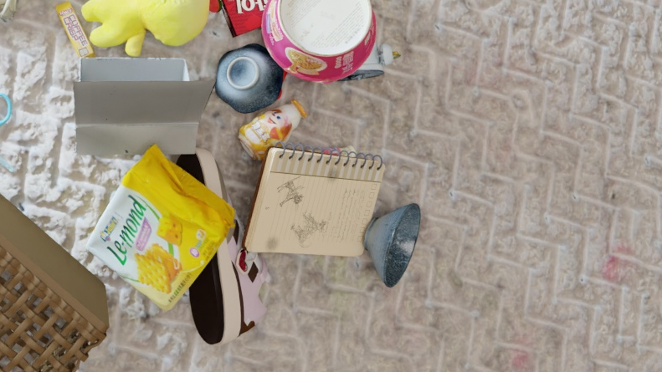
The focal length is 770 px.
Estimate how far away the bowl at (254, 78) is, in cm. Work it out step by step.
Edges: (215, 77), (284, 77)
Physical span across the line of sight: about 10.5 cm
Apparent span = 284 - 215 = 69 px
Depth = focal length * physical span / apparent span = 770 * 10.5 / 69 = 117.2 cm
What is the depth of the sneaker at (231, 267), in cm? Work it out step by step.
Edges: (205, 149), (223, 343)
Physical span across the line of sight: about 29.4 cm
Apparent span = sqrt((223 - 205)^2 + (343 - 149)^2) = 195 px
Depth = focal length * physical span / apparent span = 770 * 29.4 / 195 = 116.1 cm
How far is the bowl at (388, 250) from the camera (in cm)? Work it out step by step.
Edges: (415, 203), (386, 286)
Physical span across the line of sight: about 13.8 cm
Apparent span = sqrt((415 - 386)^2 + (286 - 203)^2) = 88 px
Depth = focal length * physical span / apparent span = 770 * 13.8 / 88 = 120.8 cm
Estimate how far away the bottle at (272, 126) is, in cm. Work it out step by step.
Edges: (244, 149), (301, 105)
Physical span across the line of sight: about 11.3 cm
Apparent span = sqrt((301 - 244)^2 + (149 - 105)^2) = 72 px
Depth = focal length * physical span / apparent span = 770 * 11.3 / 72 = 120.8 cm
